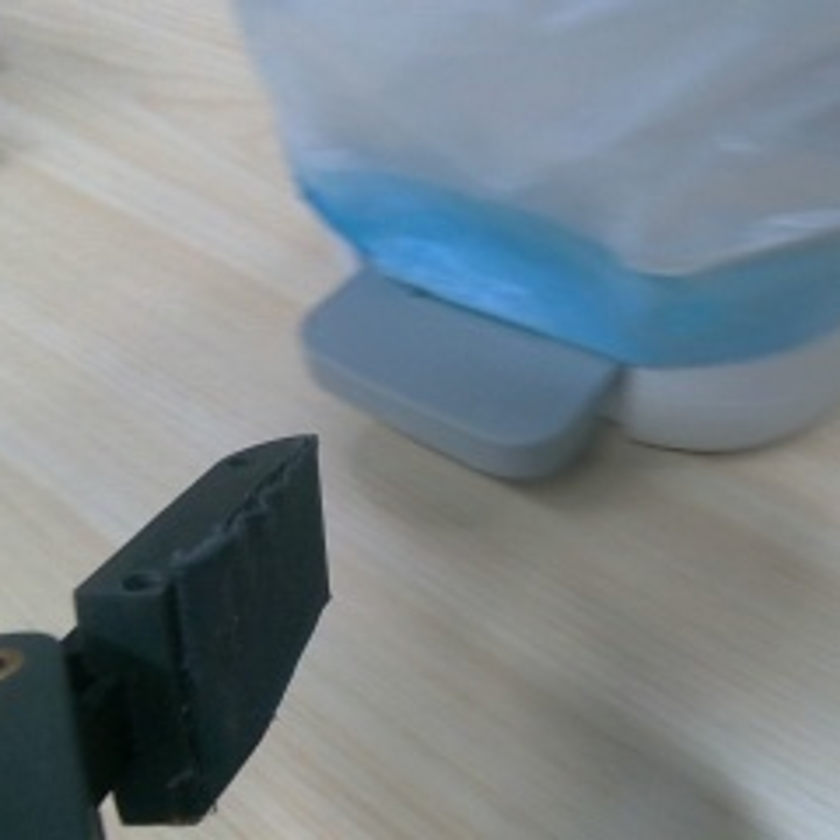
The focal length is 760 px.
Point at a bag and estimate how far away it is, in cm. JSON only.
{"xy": [673, 120], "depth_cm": 11.8}
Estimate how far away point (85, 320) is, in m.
0.218
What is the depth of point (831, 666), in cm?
15.4
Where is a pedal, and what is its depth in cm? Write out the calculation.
Location: (463, 376)
Edges: (307, 322), (591, 433)
Apparent size = √((591 - 307)² + (433 - 322)²) = 305 px
Real size ≈ 6.8 cm
Distance from the camera = focal length × real size / apparent size = 760 × 6.8 / 305 = 16.9 cm
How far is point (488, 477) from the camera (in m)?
0.184
